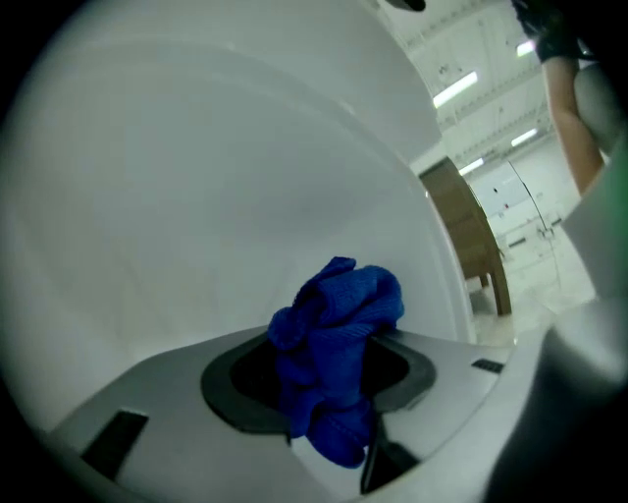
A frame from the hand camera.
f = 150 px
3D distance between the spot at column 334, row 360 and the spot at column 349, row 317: 0.9 inches
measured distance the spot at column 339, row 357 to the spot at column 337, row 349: 0.2 inches
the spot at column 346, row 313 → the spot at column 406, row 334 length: 1.4 inches
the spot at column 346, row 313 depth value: 2.7 inches
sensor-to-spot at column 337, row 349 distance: 2.5 inches
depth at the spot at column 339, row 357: 2.5 inches
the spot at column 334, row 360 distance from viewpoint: 2.5 inches
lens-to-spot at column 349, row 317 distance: 2.7 inches
